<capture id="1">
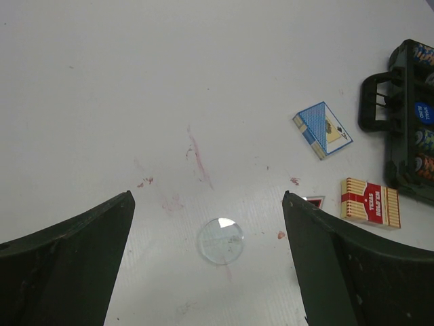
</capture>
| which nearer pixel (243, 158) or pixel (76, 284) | Pixel (76, 284) |
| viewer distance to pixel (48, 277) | 0.08 m |
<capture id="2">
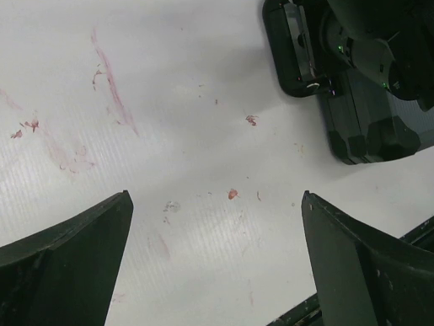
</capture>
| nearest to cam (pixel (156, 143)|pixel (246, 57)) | Pixel (156, 143) |
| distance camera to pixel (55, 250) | 0.09 m |
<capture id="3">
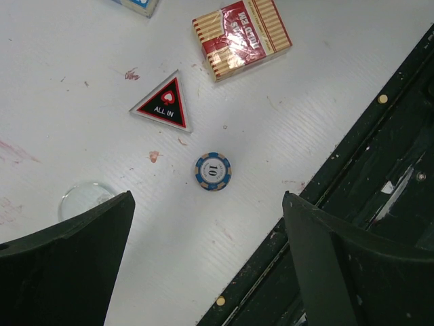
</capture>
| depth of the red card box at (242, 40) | 0.28 m |
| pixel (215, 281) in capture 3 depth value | 0.30 m |
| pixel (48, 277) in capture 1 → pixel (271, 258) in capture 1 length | 0.34 m |
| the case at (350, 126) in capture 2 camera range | 0.40 m |
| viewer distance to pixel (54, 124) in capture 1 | 0.40 m |
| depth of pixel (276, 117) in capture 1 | 0.47 m |
